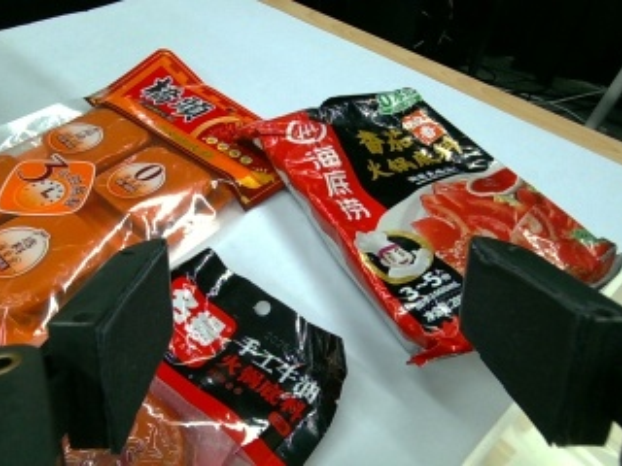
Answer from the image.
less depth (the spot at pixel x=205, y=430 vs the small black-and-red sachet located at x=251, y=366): the spot at pixel x=205, y=430
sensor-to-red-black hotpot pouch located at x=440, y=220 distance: 237 mm
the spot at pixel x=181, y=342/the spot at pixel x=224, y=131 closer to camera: the spot at pixel x=181, y=342
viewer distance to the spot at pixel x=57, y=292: 201 mm
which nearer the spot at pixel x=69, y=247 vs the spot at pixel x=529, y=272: the spot at pixel x=529, y=272
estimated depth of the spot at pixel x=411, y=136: 315 mm
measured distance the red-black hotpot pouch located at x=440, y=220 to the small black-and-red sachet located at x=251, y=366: 127 mm
